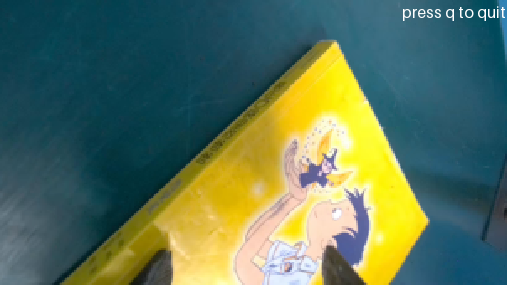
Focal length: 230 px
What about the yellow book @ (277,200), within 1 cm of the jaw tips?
No.
